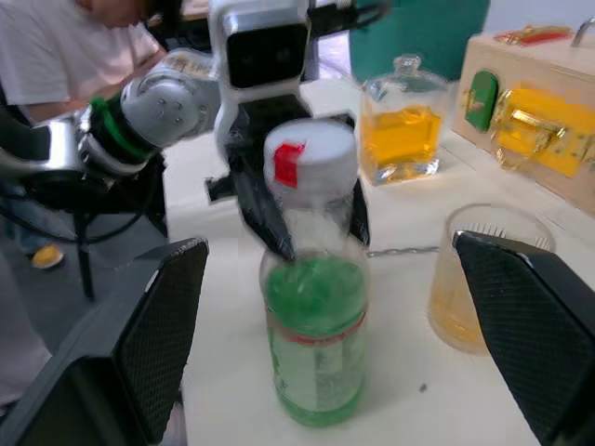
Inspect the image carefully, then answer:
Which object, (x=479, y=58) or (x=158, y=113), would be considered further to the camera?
(x=479, y=58)

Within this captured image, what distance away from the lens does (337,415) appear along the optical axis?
0.231 metres

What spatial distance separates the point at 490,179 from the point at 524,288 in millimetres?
429

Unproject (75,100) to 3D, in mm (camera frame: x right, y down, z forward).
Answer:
(-567, -302, 923)

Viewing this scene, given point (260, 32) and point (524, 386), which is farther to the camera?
point (260, 32)

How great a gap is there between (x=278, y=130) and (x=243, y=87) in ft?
0.211

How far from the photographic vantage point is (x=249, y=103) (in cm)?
20.3

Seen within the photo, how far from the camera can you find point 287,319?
17.9 cm

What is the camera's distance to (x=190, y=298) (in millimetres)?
88

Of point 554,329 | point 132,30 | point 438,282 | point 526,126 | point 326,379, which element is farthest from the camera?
point 132,30

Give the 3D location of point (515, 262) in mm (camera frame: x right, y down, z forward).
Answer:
(45, 9, 74)

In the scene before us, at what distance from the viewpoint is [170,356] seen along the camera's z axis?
7.4cm

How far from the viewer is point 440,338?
0.940 feet

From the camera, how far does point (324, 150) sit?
13.0 centimetres

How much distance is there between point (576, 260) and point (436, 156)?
18.7 centimetres

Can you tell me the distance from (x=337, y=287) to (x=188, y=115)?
188 millimetres

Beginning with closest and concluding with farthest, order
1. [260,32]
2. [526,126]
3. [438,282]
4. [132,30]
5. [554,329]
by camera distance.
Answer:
[554,329]
[260,32]
[438,282]
[526,126]
[132,30]

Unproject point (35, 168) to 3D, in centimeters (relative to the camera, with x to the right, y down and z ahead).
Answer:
(-20.8, -4.0, 28.7)

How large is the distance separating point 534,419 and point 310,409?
17.8 centimetres

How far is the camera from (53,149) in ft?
0.967

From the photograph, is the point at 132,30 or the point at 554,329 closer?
the point at 554,329

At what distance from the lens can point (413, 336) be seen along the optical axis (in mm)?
289

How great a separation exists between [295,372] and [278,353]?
15 mm
